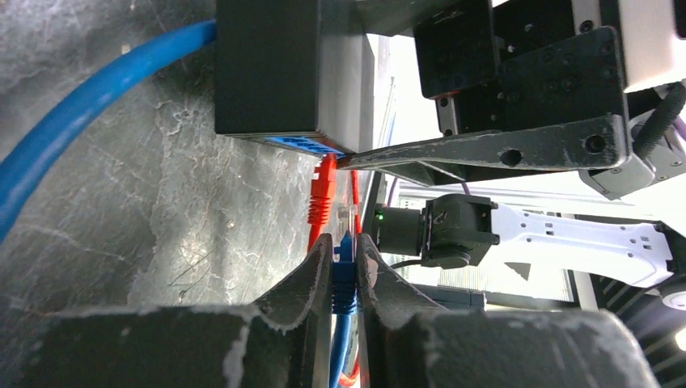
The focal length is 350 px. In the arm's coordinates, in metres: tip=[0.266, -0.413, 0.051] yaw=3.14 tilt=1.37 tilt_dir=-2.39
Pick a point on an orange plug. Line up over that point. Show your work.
Orange plug: pixel (322, 191)
Where the gripper would land: (250, 232)
Offset right in the picture: about 0.009 m
Offset up in the picture: about 0.019 m
Picture right, in the arm's axes = (cos(yaw), sin(yaw)) = (cos(3.14), sin(3.14)) = (-1.000, 0.002)
Picture up, in the arm's axes = (-sin(yaw), cos(yaw)) = (-0.002, -1.000)
Move = offset right * picture right + offset up * picture up = 0.009 * (-1.000, 0.002) + 0.019 * (-0.002, -1.000) = (-0.009, -0.019) m
Goal = tip + move = (0.266, -0.413) + (-0.009, -0.019) = (0.257, -0.432) m
Length of the move = sqrt((-0.009)^2 + (-0.019)^2) = 0.021 m
Lined up to begin with (within 0.02 m)? 0.021 >= 0.02, so no
